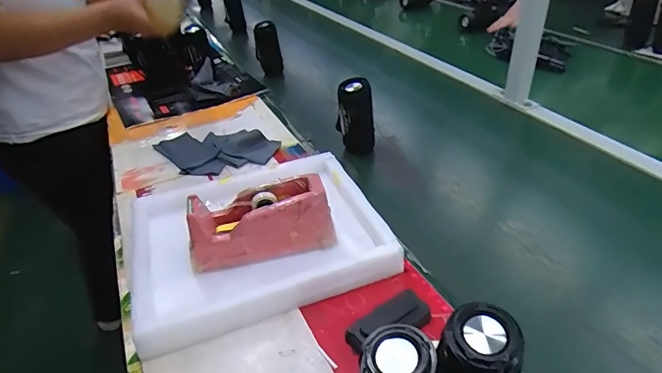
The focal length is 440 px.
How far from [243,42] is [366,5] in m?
0.980

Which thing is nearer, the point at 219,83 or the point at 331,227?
the point at 331,227

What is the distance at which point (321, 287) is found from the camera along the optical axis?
0.574 m

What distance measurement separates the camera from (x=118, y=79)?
137.9cm

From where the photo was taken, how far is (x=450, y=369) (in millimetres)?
369

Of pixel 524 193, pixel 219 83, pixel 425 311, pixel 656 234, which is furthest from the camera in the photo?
pixel 219 83

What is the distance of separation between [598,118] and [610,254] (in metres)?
0.783

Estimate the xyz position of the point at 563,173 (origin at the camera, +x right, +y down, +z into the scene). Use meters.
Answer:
(0.548, -0.030, 1.032)

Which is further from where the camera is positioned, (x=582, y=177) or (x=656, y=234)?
(x=582, y=177)

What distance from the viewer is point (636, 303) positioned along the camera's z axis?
2.934 ft

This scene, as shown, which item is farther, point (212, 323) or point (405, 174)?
point (405, 174)

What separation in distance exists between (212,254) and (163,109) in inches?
26.96

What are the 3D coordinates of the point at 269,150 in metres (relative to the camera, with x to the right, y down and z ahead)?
(-0.126, -0.074, 0.899)

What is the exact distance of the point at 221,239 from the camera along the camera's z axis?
592 mm

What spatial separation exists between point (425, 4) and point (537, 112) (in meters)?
1.243

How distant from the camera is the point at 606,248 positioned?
0.945 m

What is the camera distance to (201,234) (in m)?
0.575

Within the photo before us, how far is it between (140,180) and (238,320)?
0.431 metres

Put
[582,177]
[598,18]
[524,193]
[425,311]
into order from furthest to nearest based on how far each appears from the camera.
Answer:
[598,18], [524,193], [582,177], [425,311]

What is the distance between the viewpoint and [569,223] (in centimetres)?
102.2

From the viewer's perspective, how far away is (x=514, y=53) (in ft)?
3.345

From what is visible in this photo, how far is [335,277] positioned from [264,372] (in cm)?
14.5

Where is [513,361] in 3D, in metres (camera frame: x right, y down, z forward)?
(0.144, 0.138, 0.346)
